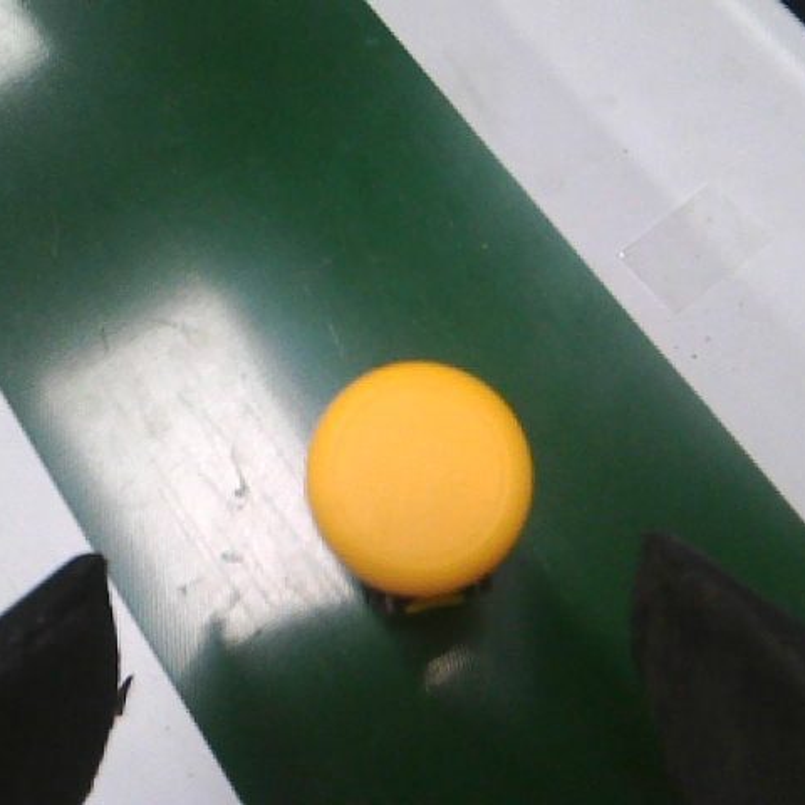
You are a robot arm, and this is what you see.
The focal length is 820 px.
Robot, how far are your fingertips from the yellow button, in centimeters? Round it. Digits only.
2
